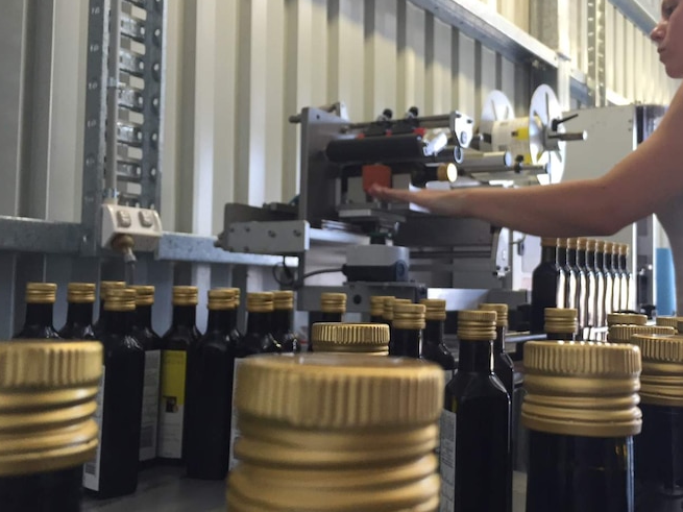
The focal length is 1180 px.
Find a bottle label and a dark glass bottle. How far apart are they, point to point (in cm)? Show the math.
Bottle label: at (95, 463), depth ≈ 144.1 cm
Dark glass bottle: at (117, 400), depth ≈ 145.8 cm
Difference in the image plane ≈ 7.7 cm
Depth difference = 145.8 - 144.1 = 1.7 cm
Total distance = √(difference in the image plane² + depth difference²) = √(7.7² + 1.7²) = 7.9 cm
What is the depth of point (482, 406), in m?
1.258
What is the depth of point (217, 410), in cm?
154.9
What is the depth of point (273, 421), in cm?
81.2
